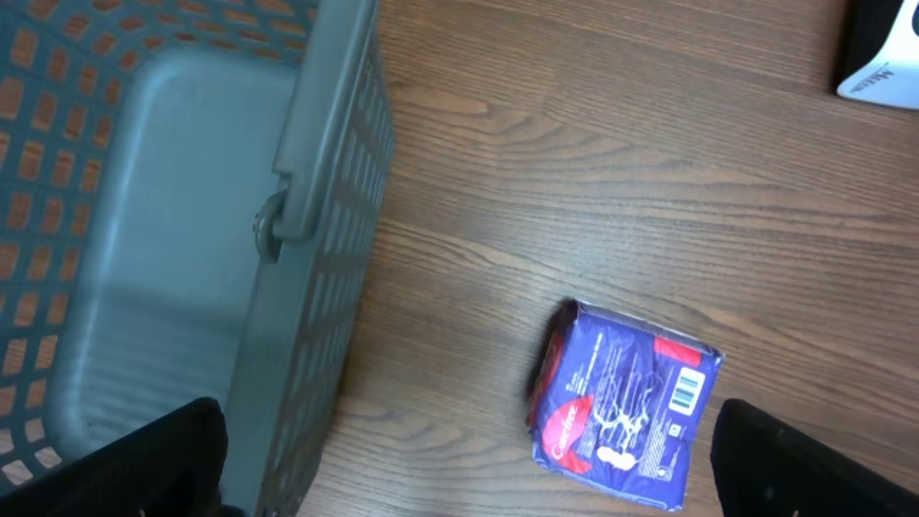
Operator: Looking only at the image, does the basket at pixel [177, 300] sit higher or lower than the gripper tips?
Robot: The basket at pixel [177, 300] is higher in the image.
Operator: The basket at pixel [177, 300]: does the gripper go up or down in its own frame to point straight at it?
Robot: You'd move down.
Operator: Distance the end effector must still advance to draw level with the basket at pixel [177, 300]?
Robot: 28.3 centimetres in the pointing direction.
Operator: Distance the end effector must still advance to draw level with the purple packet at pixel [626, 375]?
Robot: 20.4 centimetres in the pointing direction.
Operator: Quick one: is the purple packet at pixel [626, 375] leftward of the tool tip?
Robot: no
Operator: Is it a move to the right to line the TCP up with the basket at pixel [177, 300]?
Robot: no
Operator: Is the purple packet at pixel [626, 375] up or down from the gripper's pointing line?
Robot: Move the gripper down.
